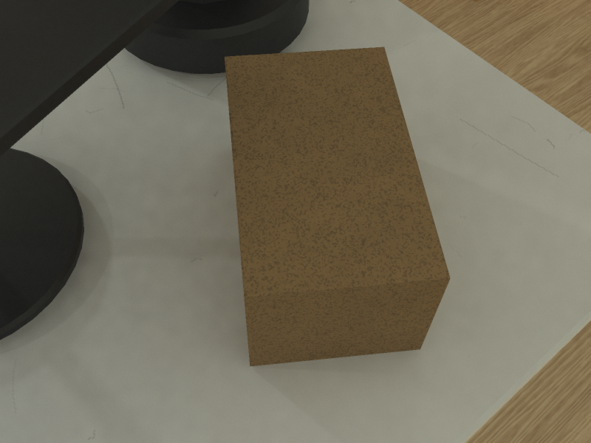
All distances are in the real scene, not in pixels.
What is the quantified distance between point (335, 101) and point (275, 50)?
0.127 m

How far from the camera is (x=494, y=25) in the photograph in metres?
1.931

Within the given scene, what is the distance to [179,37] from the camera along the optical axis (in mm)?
399

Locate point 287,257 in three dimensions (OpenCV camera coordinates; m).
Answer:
(-0.003, 0.014, 0.268)

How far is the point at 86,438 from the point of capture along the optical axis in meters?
0.293

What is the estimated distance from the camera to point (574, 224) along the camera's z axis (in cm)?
36.6

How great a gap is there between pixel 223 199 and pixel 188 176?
0.027 m

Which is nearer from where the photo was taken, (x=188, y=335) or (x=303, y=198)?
(x=303, y=198)

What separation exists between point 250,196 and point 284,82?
71 millimetres

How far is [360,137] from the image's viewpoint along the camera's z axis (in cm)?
30.5

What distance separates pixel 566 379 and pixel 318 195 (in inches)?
47.30

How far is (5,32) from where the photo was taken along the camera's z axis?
0.238 m

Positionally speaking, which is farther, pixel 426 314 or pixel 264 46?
pixel 264 46

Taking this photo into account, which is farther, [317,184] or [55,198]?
[55,198]

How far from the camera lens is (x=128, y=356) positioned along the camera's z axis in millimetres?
316

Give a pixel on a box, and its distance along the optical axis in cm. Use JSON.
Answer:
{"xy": [329, 208], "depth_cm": 28.2}

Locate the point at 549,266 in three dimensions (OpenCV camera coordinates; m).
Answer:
(0.133, 0.023, 0.350)

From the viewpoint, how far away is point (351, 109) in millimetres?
315
